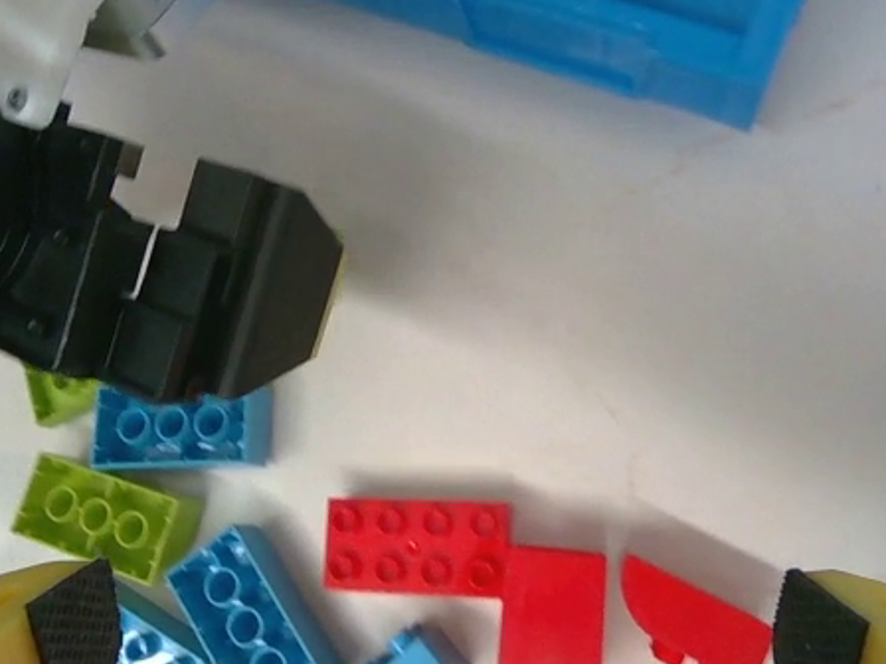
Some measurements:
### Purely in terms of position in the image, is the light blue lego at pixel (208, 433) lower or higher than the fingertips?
In the image, the light blue lego at pixel (208, 433) appears higher than the fingertips.

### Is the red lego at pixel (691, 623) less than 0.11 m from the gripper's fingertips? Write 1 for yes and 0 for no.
0

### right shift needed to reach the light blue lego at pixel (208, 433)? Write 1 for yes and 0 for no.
0

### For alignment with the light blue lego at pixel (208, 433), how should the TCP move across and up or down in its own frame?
The gripper should go 88 mm to the left and 95 mm down.

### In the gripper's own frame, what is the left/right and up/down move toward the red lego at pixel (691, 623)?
The sideways and vertical offset from the gripper's axis to the red lego at pixel (691, 623) is 74 mm to the right and 111 mm down.

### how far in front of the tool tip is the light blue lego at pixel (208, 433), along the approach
Roughly 173 mm ahead of the tips.

